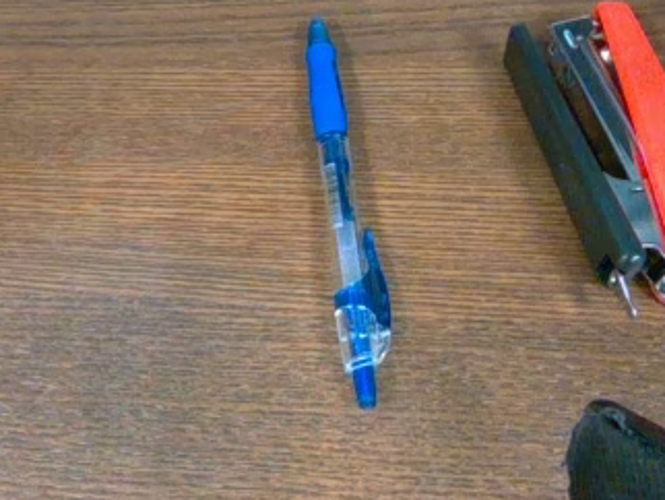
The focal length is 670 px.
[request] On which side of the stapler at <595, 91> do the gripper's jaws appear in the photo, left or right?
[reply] left
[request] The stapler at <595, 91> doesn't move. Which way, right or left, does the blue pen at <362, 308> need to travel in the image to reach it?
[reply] right
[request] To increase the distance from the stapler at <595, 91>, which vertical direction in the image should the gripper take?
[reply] down
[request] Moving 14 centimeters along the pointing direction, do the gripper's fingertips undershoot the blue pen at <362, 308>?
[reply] no
